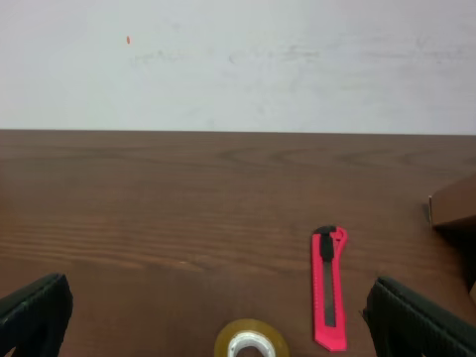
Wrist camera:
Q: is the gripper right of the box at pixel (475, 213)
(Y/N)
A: N
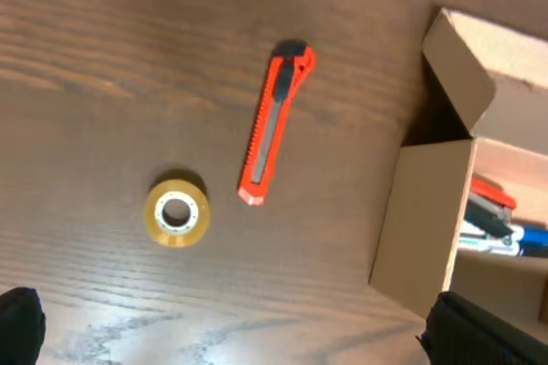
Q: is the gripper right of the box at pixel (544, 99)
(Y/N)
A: N
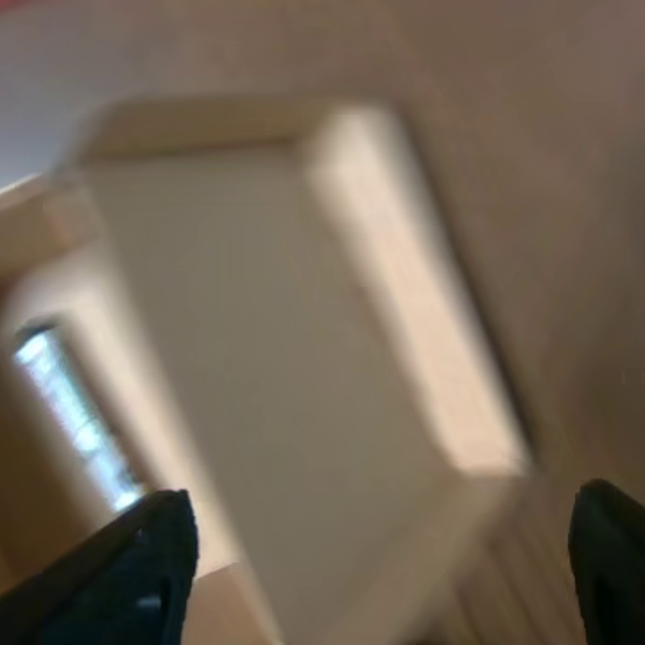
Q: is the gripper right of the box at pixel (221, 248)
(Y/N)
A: Y
